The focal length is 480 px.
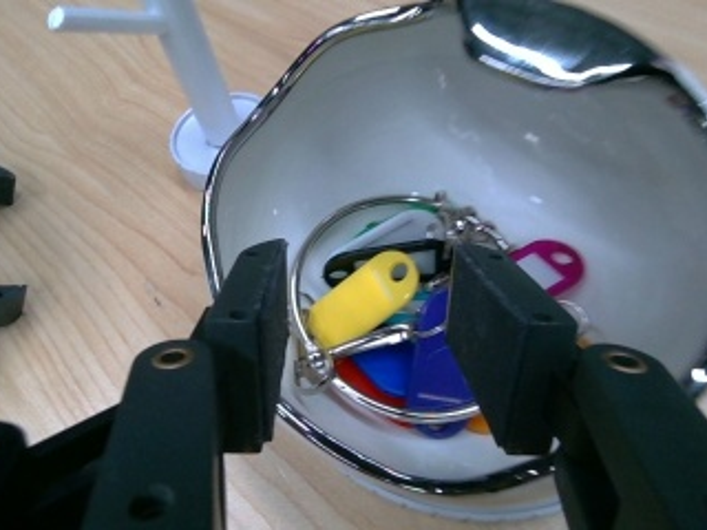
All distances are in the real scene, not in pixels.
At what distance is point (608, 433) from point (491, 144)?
125mm

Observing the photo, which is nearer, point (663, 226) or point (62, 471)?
point (62, 471)

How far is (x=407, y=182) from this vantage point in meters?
0.18

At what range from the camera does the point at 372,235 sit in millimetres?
171

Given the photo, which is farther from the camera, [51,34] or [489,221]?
[51,34]

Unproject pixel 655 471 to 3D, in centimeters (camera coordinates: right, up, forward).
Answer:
(3.2, -2.2, 5.2)

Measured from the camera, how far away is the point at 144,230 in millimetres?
240

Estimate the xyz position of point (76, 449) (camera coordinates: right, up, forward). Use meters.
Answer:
(-0.038, -0.025, 0.063)

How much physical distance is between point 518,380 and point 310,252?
0.11 meters

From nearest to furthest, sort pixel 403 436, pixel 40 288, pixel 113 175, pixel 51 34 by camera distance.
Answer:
pixel 403 436 → pixel 40 288 → pixel 113 175 → pixel 51 34

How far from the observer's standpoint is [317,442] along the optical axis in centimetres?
11.4

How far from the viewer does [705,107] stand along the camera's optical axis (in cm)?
10.1

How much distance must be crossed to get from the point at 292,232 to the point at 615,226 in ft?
0.34

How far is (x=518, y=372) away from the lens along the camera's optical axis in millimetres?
77

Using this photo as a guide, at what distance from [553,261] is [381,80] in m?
0.09

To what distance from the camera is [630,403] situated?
0.204ft

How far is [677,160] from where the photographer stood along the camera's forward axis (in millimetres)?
114
